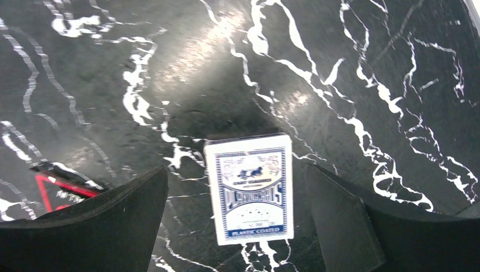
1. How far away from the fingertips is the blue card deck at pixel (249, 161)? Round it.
Approximately 4 centimetres.
